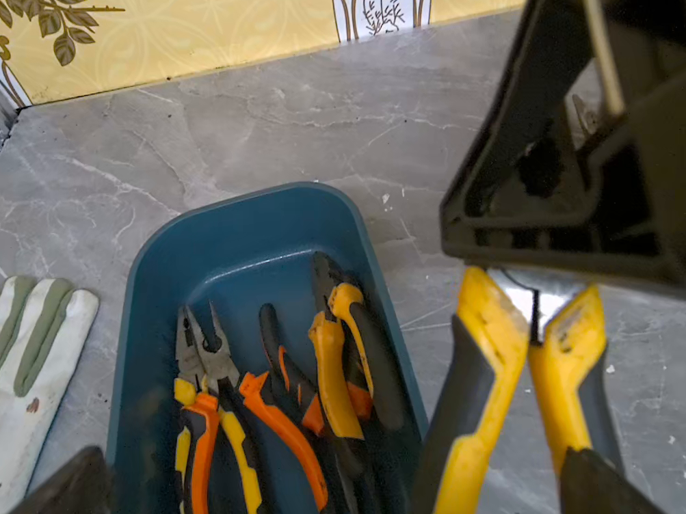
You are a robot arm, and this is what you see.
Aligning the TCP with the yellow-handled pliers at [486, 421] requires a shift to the right.
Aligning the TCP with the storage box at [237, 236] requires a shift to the left.
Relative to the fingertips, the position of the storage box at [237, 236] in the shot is higher.
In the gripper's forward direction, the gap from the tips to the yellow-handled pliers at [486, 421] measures 0.6cm.
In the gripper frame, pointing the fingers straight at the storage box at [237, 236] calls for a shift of 7.1cm left and 8.8cm down.
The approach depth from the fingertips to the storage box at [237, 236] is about 24.8cm.
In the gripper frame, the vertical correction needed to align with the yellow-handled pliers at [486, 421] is 0.7cm up.
